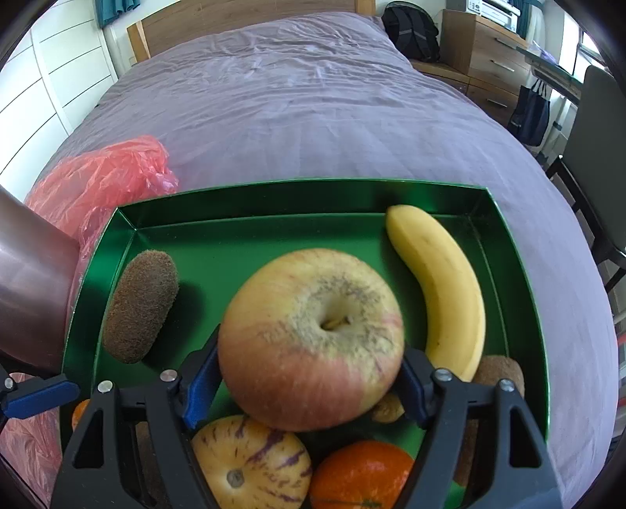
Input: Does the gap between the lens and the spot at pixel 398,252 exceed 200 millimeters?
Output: No.
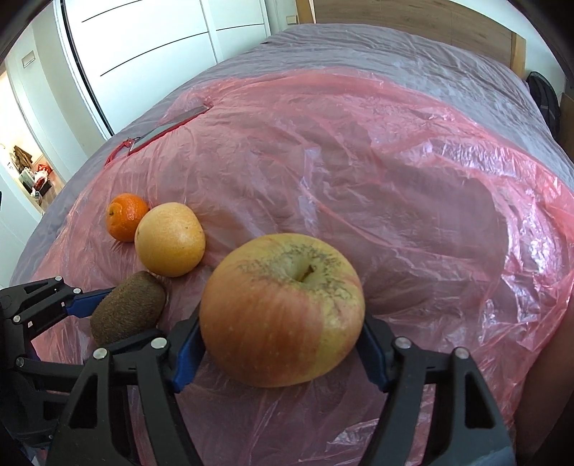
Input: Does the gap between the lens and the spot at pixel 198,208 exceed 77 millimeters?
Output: Yes.
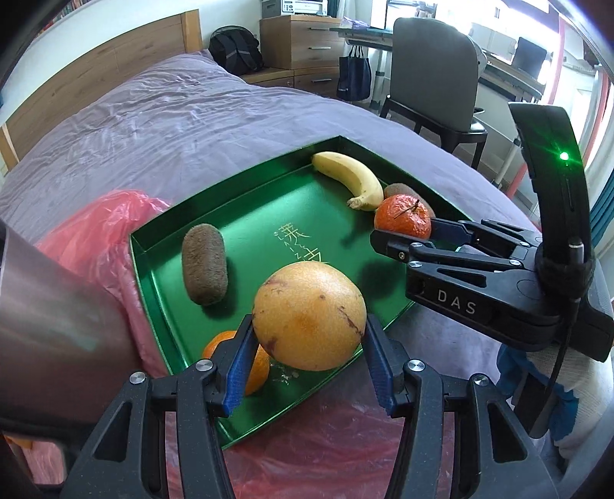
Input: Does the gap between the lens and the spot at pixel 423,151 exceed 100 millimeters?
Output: Yes.
